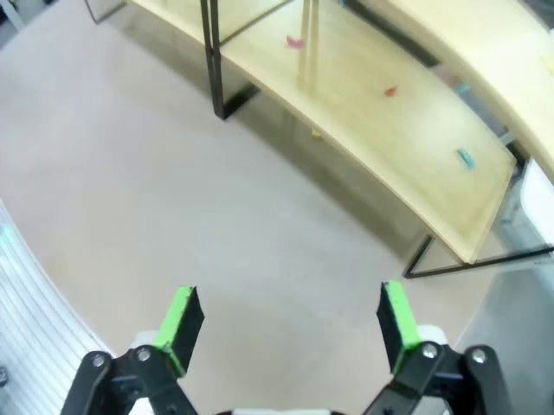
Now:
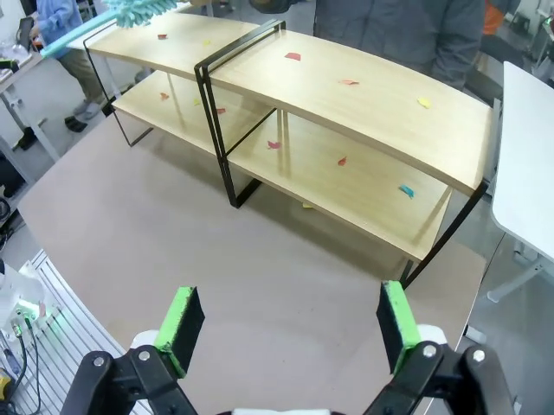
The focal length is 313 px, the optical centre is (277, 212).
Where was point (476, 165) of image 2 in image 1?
out of view
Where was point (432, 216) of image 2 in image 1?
[489, 202]
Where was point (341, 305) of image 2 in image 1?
[341, 278]
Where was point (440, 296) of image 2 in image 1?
[454, 286]
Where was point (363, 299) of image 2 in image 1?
[368, 274]
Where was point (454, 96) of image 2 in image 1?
out of view
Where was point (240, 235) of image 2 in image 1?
[221, 159]
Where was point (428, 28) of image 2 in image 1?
out of view
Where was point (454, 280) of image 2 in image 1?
hidden
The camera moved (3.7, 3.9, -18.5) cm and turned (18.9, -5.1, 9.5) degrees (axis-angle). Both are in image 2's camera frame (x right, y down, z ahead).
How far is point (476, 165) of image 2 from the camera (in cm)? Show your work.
Same point in image 1: out of view, so can't triangulate
Estimated depth ≈ 32.2 cm
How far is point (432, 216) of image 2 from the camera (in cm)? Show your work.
Same point in image 1: (489, 202)
Lens distortion: too large to triangulate
Estimated depth ≈ 48.4 cm
